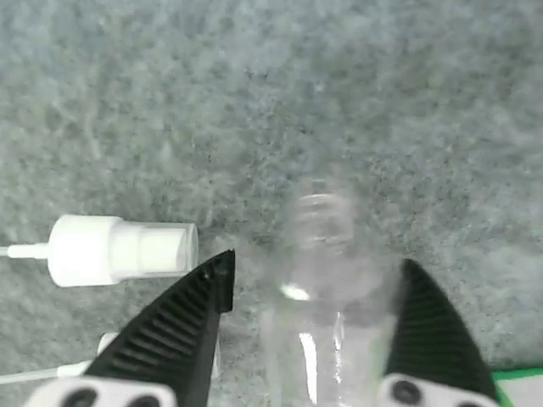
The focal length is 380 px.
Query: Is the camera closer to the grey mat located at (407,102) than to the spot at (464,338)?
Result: nope
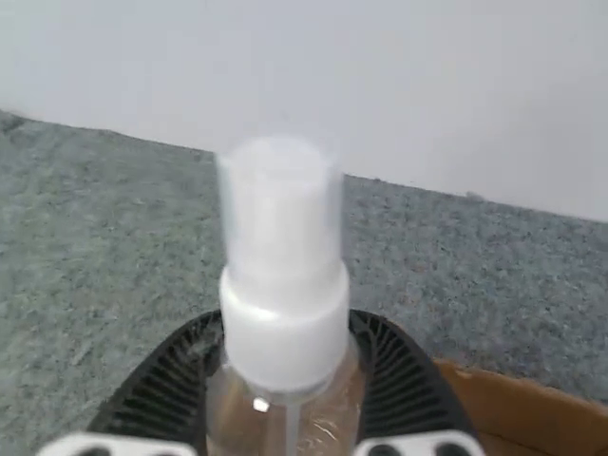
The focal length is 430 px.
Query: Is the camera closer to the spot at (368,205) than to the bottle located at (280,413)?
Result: nope
